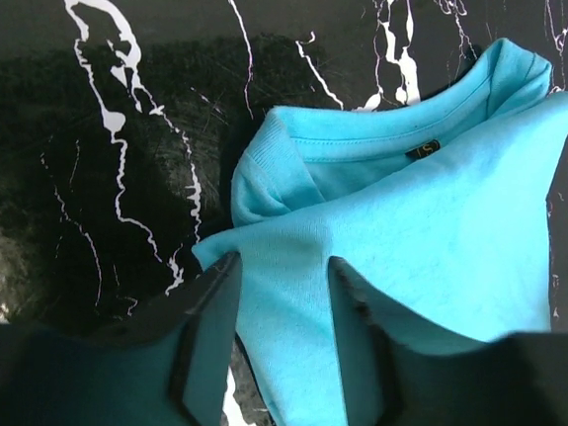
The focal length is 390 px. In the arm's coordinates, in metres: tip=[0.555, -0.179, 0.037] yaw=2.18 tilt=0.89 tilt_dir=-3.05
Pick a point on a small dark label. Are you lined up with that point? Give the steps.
Small dark label: pixel (432, 146)
Spot straight below the gripper: (283, 265)
Offset right in the picture ≈ 0.093 m
Offset up in the picture ≈ 0.048 m
Picture right, in the arm's axes = (cos(yaw), sin(yaw)) = (cos(2.18), sin(2.18)) = (-0.572, 0.820)
Picture up, in the arm's axes = (-sin(yaw), cos(yaw)) = (-0.820, -0.572)
Move = offset right × picture right + offset up × picture up = 0.093 × (-0.572, 0.820) + 0.048 × (-0.820, -0.572) = (-0.093, 0.049) m
New position = tip + move = (0.555, -0.179) + (-0.093, 0.049) = (0.462, -0.130) m
Distance to move = √((-0.093)² + 0.049²) = 0.105 m
Lined up (within 0.02 m)? 0.105 ≥ 0.02, so no
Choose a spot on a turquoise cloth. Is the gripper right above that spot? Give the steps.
Turquoise cloth: pixel (446, 228)
Spot straight below the gripper: (283, 265)
Offset right in the picture ≈ 0.080 m
Offset up in the picture ≈ 0.010 m
Picture right, in the arm's axes = (cos(yaw), sin(yaw)) = (cos(2.18), sin(2.18)) = (-0.572, 0.820)
Picture up, in the arm's axes = (-sin(yaw), cos(yaw)) = (-0.820, -0.572)
Move = offset right × picture right + offset up × picture up = 0.080 × (-0.572, 0.820) + 0.010 × (-0.820, -0.572) = (-0.054, 0.060) m
New position = tip + move = (0.555, -0.179) + (-0.054, 0.060) = (0.501, -0.119) m
Distance to move = √((-0.054)² + 0.060²) = 0.081 m
Lined up (within 0.02 m)? 0.081 ≥ 0.02, so no
